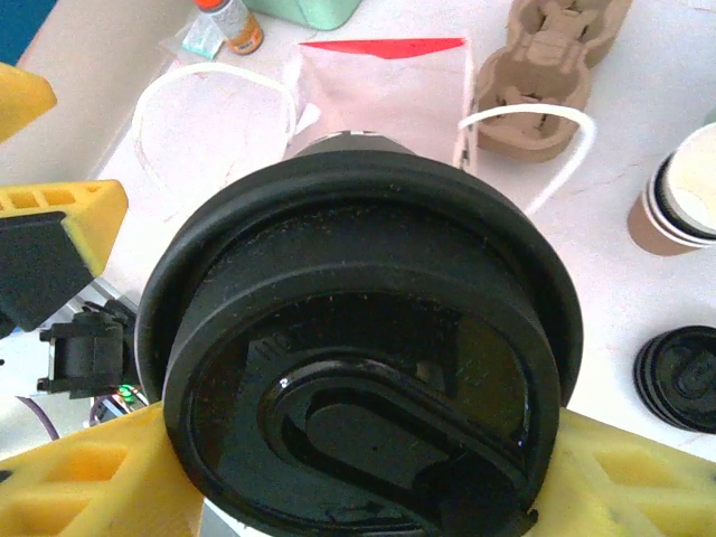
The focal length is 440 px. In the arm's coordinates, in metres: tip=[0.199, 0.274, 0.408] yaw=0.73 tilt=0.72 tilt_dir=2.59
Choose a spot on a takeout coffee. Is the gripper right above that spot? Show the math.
Takeout coffee: at (358, 369)
Going straight down, the gripper lands at: (362, 425)
Error right in the image ≈ 0.006 m
Error up in the image ≈ 0.012 m
Image right, in the arm's axes = (cos(yaw), sin(yaw)) = (cos(0.73), sin(0.73)) = (0.745, 0.667)
Image up, in the arm's axes = (-sin(yaw), cos(yaw)) = (-0.667, 0.745)
Move = error right × image right + error up × image up = 0.006 × (0.745, 0.667) + 0.012 × (-0.667, 0.745) = (-0.004, 0.013) m
Target = tip + move = (0.199, 0.274) + (-0.004, 0.013) = (0.195, 0.287) m
Length of the move = √((-0.004)² + 0.013²) = 0.014 m
Lined up (within 0.02 m)? 0.014 < 0.02, so yes
